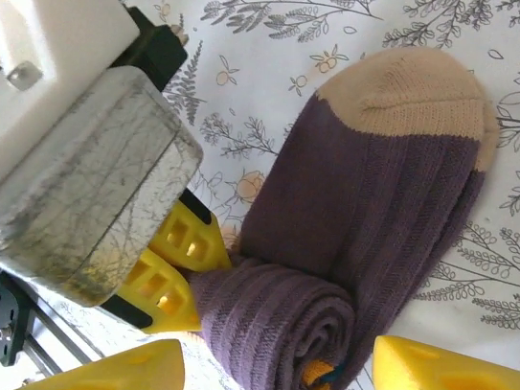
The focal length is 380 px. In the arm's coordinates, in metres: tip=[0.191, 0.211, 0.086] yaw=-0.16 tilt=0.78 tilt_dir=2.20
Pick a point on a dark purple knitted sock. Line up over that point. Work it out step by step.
Dark purple knitted sock: pixel (365, 198)
Spot straight below the gripper: (367, 314)
Error right in the picture ≈ 0.001 m
Error up in the picture ≈ 0.044 m
Picture right, in the arm's axes = (cos(yaw), sin(yaw)) = (cos(-0.16), sin(-0.16)) = (0.987, -0.159)
Picture up, in the arm's axes = (-sin(yaw), cos(yaw)) = (0.159, 0.987)
Move = error right × picture right + error up × picture up = 0.001 × (0.987, -0.159) + 0.044 × (0.159, 0.987) = (0.008, 0.043) m
Goal = tip + move = (0.191, 0.211) + (0.008, 0.043) = (0.199, 0.254) m
Length of the move = √(0.008² + 0.043²) = 0.044 m
Lined up already (within 0.02 m)? 0.044 ≥ 0.02, so no
